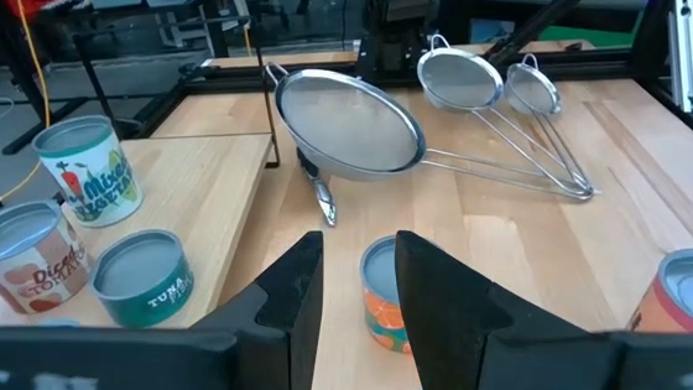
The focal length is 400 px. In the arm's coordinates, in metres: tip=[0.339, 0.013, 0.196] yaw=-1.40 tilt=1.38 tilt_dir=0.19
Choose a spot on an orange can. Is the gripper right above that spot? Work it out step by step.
Orange can: at (676, 307)
Going straight down, the gripper lands: below the picture
Gap right in the picture ≈ 0.170 m
Gap up in the picture ≈ 0.061 m
Picture right, in the arm's axes = (cos(yaw), sin(yaw)) = (cos(-1.40), sin(-1.40)) = (0.170, -0.985)
Picture up, in the arm's axes = (-sin(yaw), cos(yaw)) = (0.985, 0.170)
Move = gap right * picture right + gap up * picture up = 0.170 * (0.170, -0.985) + 0.061 * (0.985, 0.170) = (0.089, -0.157) m
New position = tip + move = (0.339, 0.013) + (0.089, -0.157) = (0.428, -0.144) m
Length of the move = sqrt(0.089^2 + (-0.157)^2) = 0.180 m
Lined up (within 0.02 m)? 0.180 >= 0.02, so no
